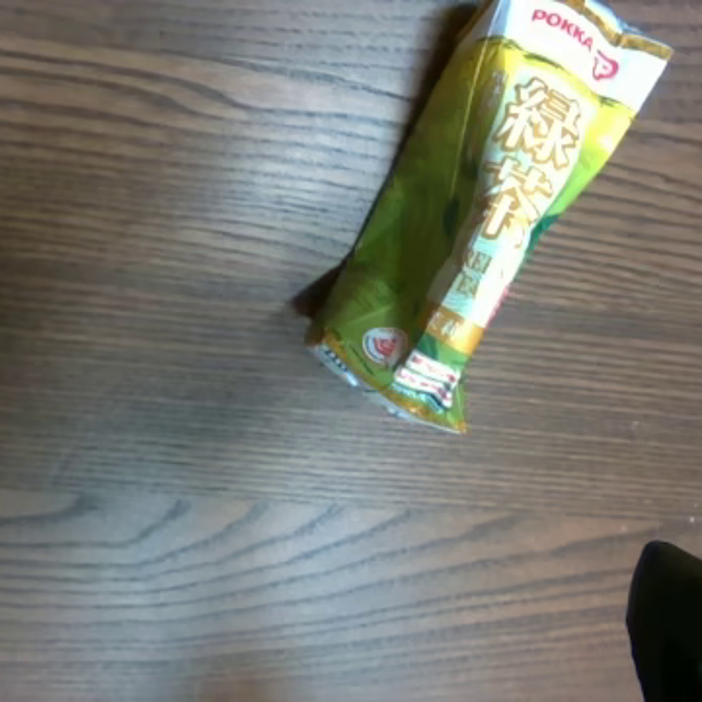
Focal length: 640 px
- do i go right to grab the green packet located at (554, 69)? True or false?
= true
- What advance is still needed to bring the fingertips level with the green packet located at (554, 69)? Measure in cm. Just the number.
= 11.8
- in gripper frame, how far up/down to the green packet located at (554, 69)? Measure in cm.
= 6.6 up
